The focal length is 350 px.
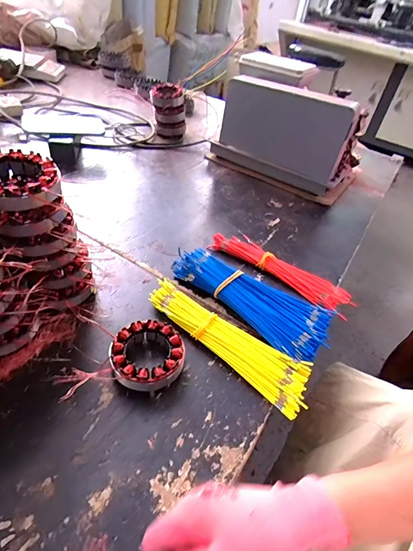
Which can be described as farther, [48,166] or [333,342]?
[333,342]

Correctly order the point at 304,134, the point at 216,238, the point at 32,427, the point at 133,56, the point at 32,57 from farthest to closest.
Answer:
the point at 133,56 > the point at 32,57 > the point at 304,134 > the point at 216,238 > the point at 32,427

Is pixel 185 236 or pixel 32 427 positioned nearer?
pixel 32 427

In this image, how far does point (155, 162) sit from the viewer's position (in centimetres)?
85.6

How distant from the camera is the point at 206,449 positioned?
36.3 cm

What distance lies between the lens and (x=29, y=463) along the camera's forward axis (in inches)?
13.31

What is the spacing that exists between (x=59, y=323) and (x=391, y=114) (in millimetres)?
2721

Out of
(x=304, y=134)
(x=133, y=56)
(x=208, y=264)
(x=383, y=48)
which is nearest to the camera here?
(x=208, y=264)

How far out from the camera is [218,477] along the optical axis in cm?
34.3

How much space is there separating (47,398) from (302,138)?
690mm

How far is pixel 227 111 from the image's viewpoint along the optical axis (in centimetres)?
82.9

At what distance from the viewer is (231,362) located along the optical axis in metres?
0.440

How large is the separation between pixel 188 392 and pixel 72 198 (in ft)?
1.513

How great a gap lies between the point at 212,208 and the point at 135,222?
0.172 m

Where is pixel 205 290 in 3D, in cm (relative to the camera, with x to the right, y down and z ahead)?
(-0.2, 2.3, 52.4)

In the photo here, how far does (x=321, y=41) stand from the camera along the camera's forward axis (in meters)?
2.130

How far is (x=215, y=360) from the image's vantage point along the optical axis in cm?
44.7

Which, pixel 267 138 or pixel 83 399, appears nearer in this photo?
pixel 83 399

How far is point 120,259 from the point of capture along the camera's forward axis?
1.843 ft

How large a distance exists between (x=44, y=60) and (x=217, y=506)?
4.702ft

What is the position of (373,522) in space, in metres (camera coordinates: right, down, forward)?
(0.124, 0.184, 0.259)

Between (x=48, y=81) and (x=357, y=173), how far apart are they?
3.307 feet

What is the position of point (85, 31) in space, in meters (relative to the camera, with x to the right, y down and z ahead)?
(-0.512, -1.033, 1.472)
